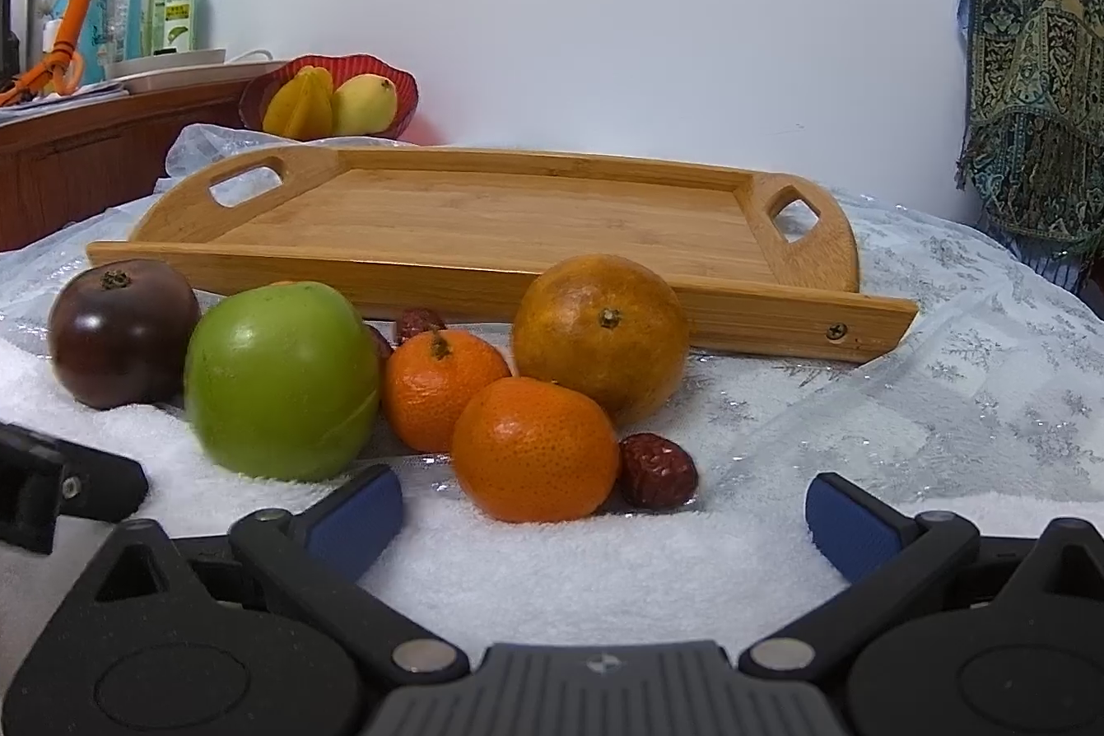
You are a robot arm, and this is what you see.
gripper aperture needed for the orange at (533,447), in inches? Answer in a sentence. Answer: The real-world width of the orange at (533,447) is close to 1.6 inches.
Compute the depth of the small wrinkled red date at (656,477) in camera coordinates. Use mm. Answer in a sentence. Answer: The estimated depth of the small wrinkled red date at (656,477) from the camera is 152 millimeters.
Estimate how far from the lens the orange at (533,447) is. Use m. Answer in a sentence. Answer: The orange at (533,447) sits 0.138 meters from the camera.
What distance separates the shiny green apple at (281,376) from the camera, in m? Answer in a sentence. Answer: In camera coordinates, the shiny green apple at (281,376) has a depth of 0.135 meters.
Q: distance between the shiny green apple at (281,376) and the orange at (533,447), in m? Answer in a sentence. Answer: distance from the shiny green apple at (281,376) to the orange at (533,447) is roughly 0.065 meters
